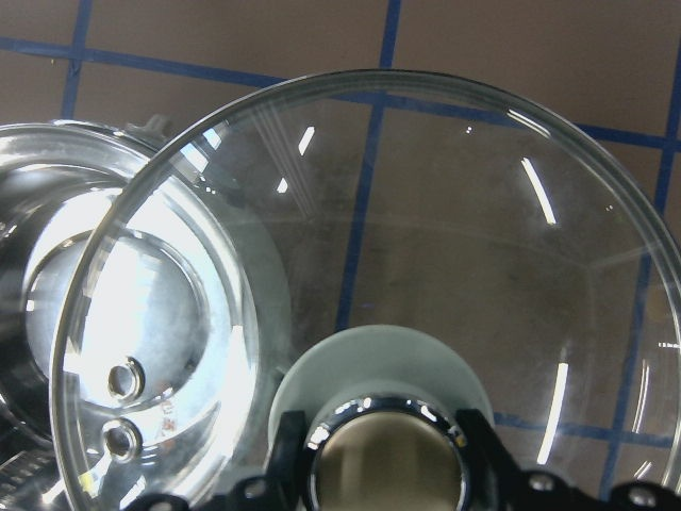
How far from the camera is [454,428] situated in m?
0.129

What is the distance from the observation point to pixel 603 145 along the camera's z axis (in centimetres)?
38.7

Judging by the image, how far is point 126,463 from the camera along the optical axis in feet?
0.640

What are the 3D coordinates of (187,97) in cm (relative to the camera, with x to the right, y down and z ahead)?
(-12.5, -12.1, 38.6)

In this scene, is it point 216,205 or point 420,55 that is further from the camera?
point 420,55

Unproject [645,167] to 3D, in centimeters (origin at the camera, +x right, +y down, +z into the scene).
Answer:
(23.6, -6.7, 38.8)

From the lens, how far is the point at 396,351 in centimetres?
14.4

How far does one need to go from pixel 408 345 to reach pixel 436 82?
0.306ft

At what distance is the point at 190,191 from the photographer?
197mm

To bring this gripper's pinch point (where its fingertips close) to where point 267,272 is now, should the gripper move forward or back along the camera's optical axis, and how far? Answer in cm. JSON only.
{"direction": "forward", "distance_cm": 6.1}

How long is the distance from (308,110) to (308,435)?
11.7 centimetres

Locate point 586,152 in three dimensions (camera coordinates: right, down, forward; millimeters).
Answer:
(84, -35, 173)

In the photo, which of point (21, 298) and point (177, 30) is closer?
point (21, 298)

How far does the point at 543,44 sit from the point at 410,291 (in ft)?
0.776

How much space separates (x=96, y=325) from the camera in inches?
7.65

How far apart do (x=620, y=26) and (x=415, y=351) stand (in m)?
0.374

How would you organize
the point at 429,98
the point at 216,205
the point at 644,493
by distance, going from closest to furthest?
the point at 644,493 < the point at 429,98 < the point at 216,205

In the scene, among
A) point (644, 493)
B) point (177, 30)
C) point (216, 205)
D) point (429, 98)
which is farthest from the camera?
point (177, 30)

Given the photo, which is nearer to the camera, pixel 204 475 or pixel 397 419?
pixel 397 419

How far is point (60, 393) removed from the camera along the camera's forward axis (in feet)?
0.620

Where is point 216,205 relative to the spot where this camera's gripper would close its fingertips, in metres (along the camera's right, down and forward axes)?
(-0.064, -0.079, 0.043)

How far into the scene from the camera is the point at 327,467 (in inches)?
4.88

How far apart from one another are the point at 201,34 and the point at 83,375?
0.291m

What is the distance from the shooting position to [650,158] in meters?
0.388

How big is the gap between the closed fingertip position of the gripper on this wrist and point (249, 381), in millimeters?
79

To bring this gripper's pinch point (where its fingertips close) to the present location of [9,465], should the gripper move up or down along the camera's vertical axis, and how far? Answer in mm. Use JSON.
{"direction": "down", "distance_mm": 82}

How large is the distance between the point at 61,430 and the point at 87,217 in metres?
0.186
